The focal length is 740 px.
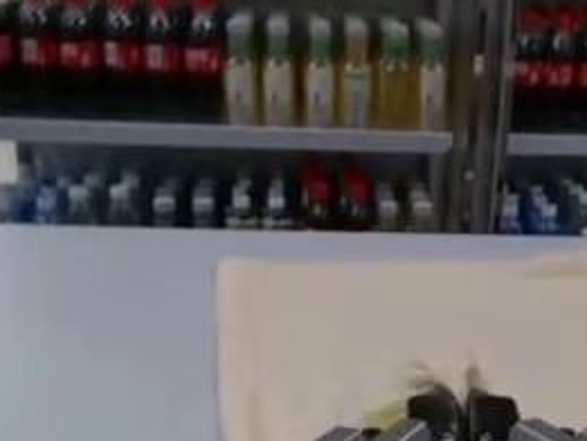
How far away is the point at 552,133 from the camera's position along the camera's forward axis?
55.28 inches

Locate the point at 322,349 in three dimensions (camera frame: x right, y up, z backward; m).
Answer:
(0.018, -0.076, -0.440)

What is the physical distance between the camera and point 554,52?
4.628 ft

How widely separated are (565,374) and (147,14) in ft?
3.843

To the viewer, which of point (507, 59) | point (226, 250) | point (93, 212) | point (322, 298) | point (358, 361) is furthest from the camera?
point (93, 212)

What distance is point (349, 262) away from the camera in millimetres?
573

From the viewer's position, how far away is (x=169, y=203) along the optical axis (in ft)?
4.875

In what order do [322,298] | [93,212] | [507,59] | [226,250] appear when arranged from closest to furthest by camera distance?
[322,298]
[226,250]
[507,59]
[93,212]

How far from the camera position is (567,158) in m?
1.653

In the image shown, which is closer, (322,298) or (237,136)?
(322,298)

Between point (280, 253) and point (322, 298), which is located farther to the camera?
point (280, 253)

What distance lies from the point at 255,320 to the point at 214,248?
5.76 inches

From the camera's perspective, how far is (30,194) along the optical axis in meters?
1.612

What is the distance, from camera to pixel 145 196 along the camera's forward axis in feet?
5.098

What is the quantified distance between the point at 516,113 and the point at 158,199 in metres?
0.720

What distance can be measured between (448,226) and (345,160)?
0.990 ft

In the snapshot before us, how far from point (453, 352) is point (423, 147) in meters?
1.025

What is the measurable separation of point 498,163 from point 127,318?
1.007 metres

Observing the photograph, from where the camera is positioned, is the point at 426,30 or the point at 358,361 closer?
the point at 358,361

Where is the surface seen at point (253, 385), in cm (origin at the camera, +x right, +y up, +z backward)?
(-2.0, -8.8, -40.4)

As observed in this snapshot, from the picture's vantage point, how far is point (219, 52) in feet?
4.634

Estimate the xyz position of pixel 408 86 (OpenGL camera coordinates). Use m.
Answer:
(0.225, 0.260, -1.430)

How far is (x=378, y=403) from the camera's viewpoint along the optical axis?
0.382 metres
